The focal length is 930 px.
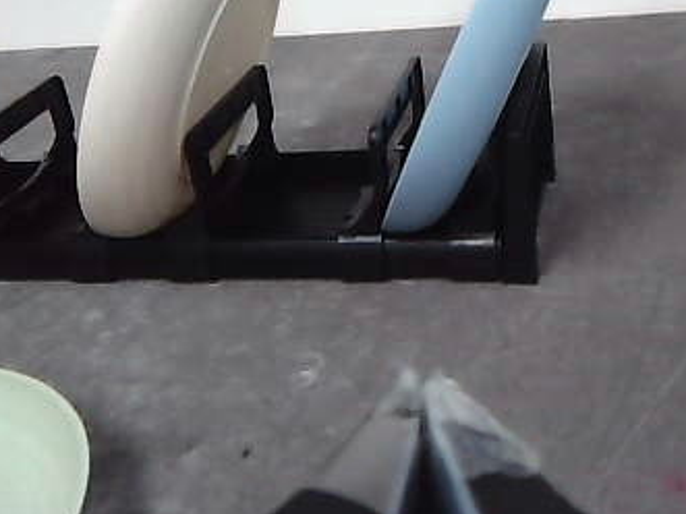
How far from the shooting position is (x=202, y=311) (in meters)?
0.457

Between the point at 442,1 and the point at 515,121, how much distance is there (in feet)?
1.288

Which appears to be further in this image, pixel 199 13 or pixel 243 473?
pixel 199 13

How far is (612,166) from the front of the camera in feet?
1.688

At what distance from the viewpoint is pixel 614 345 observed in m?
0.380

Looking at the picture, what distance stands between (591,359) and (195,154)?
8.31 inches

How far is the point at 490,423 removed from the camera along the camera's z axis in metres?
0.344

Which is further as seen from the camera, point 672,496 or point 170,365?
point 170,365

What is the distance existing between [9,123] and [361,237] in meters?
0.211

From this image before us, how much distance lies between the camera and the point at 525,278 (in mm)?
428

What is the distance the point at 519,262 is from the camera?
42.5cm

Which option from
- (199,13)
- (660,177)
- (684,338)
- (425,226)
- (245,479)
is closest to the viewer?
(245,479)

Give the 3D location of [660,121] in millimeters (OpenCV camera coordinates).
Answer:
(193, -83, 554)

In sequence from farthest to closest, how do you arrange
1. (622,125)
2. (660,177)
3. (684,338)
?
(622,125) > (660,177) > (684,338)

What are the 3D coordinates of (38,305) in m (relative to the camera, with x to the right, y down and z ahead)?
(-0.152, 0.024, 0.487)

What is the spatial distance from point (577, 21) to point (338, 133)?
25.0cm

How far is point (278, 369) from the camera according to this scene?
16.01 inches

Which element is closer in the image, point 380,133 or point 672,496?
point 672,496

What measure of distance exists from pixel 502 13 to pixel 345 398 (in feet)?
0.542

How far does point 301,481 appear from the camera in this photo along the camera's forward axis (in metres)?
0.346

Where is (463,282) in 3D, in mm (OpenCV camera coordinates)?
(57, 12, 440)

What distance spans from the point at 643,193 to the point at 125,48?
10.61 inches

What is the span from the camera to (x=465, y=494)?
0.096 m
